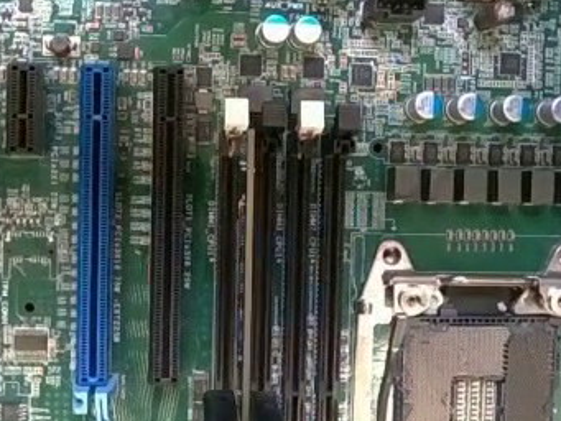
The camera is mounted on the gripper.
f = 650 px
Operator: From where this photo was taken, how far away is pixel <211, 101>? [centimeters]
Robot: Approximately 19.0 cm.
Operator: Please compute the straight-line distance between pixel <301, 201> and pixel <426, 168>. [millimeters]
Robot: Close to 39 mm.
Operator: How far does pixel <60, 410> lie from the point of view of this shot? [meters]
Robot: I'd estimate 0.184 m.
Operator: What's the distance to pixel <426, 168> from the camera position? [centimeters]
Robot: It's about 20.1 cm away.
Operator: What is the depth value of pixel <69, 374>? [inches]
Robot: Somewhere near 7.3 in.
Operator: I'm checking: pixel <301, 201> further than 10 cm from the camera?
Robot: yes
